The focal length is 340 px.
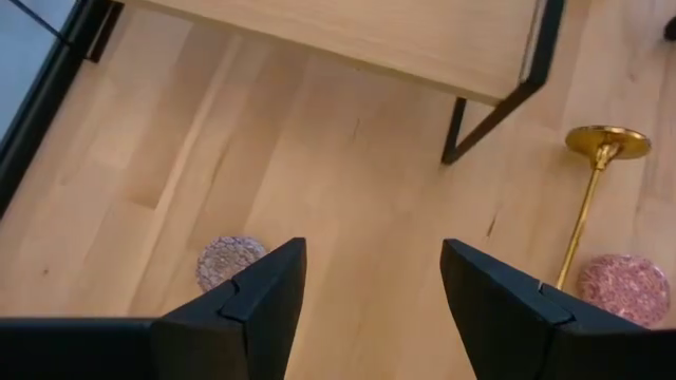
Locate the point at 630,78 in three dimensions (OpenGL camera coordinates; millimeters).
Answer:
(320, 127, -375)

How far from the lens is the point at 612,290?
0.30 meters

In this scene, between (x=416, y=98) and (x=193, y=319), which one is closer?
(x=193, y=319)

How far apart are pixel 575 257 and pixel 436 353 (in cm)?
17.1

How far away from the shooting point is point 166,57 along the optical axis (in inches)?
14.93

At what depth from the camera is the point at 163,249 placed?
0.34 meters

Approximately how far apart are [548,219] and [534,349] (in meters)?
0.34

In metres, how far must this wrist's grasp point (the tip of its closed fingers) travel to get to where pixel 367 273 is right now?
0.24

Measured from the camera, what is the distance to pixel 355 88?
374 mm

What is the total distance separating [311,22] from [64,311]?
35.8 cm

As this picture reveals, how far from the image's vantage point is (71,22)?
36.3 cm

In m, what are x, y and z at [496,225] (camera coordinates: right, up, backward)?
(0.159, -0.033, -0.348)

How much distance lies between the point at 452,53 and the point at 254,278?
0.672ft

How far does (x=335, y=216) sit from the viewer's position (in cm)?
35.1

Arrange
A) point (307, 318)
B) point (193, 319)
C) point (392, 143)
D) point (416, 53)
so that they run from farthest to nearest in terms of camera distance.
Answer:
point (392, 143) → point (307, 318) → point (416, 53) → point (193, 319)

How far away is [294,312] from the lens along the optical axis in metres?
0.09

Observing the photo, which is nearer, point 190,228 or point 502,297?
point 502,297

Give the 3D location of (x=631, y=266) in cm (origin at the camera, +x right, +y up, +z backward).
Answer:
(26.1, -6.6, -30.5)

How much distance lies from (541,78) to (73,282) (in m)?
0.43

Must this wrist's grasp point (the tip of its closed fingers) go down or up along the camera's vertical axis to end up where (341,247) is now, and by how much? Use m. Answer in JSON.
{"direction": "down", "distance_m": 0.036}

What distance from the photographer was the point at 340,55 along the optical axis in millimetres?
222

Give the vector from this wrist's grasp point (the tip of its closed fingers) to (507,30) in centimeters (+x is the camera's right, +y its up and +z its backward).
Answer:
(10.0, 12.7, -11.5)

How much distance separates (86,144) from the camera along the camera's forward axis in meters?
0.36

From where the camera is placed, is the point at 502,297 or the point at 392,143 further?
the point at 392,143

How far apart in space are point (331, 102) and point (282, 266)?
312 millimetres

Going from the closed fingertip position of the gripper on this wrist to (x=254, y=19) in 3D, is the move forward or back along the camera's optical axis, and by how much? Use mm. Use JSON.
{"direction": "forward", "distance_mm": 116}

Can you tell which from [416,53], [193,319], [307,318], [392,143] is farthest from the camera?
[392,143]
